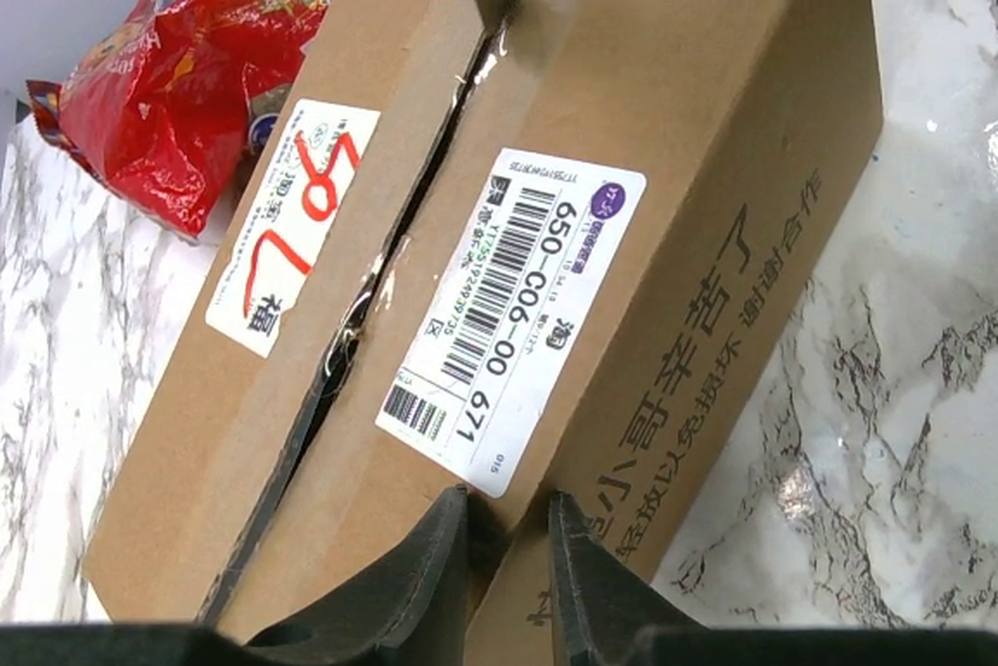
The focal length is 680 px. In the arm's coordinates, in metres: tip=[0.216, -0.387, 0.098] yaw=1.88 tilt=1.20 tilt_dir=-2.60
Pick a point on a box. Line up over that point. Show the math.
Box: pixel (646, 180)
Going straight down, the gripper lands at: (511, 508)
Error right in the picture ≈ 0.038 m
Error up in the picture ≈ 0.064 m
Picture right, in the arm's axes = (cos(yaw), sin(yaw)) = (cos(1.88), sin(1.88)) = (-0.304, 0.953)
Picture up, in the arm's axes = (-sin(yaw), cos(yaw)) = (-0.953, -0.304)
Move = error right × picture right + error up × picture up = 0.038 × (-0.304, 0.953) + 0.064 × (-0.953, -0.304) = (-0.073, 0.017) m
Goal = tip + move = (0.216, -0.387) + (-0.073, 0.017) = (0.143, -0.370) m
Distance to move = √((-0.073)² + 0.017²) = 0.075 m
Lined up before moving (within 0.02 m)? 0.075 ≥ 0.02, so no
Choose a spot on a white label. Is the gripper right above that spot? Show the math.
White label: pixel (476, 379)
Going straight down, the gripper lands at: (511, 508)
Error right in the picture ≈ -0.004 m
Error up in the picture ≈ 0.029 m
Picture right, in the arm's axes = (cos(yaw), sin(yaw)) = (cos(1.88), sin(1.88)) = (-0.304, 0.953)
Picture up, in the arm's axes = (-sin(yaw), cos(yaw)) = (-0.953, -0.304)
Move = error right × picture right + error up × picture up = -0.004 × (-0.304, 0.953) + 0.029 × (-0.953, -0.304) = (-0.026, -0.013) m
Goal = tip + move = (0.216, -0.387) + (-0.026, -0.013) = (0.190, -0.400) m
Distance to move = √((-0.026)² + (-0.013)²) = 0.029 m
Lined up (within 0.02 m)? 0.029 ≥ 0.02, so no
